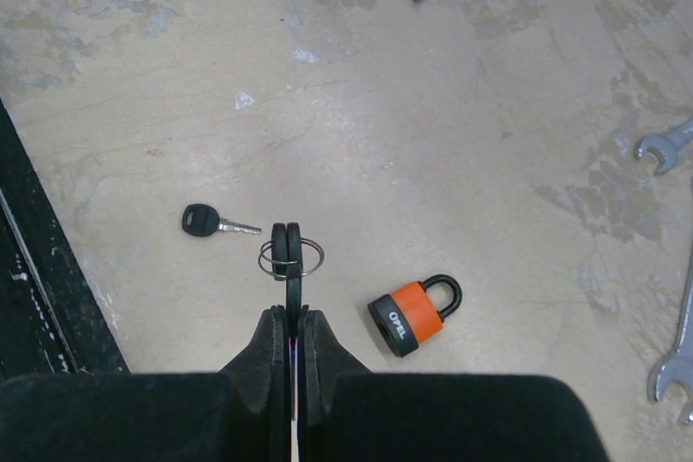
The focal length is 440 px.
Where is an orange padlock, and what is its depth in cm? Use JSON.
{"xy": [408, 316], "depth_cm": 32.4}
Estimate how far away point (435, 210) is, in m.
0.37
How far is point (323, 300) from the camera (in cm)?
34.6
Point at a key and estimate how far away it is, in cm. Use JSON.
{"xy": [204, 221], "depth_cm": 34.8}
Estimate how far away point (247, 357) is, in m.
0.09
